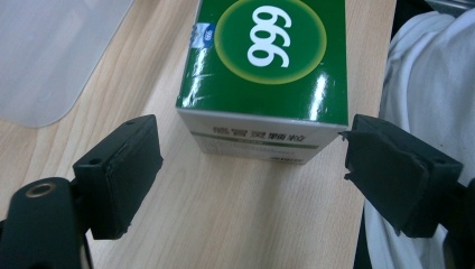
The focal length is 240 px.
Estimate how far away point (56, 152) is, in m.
0.18
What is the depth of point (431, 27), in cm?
23.3
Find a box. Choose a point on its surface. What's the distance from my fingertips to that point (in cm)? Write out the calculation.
Where the fingertips would meet: pixel (248, 124), depth ≈ 10.8 cm
Box: pixel (262, 100), depth ≈ 10.6 cm
Ahead = object depth - fingertip depth = 10.6 - 10.8 = -0.2 cm
Right of the fingertips ≈ 0.6 cm
Down from the fingertips ≈ -1.0 cm
Total distance = √(ahead² + right² + down²) = √((-0.2)² + 0.6² + (-1.0)²) = 1.2 cm
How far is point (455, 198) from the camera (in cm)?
6.6
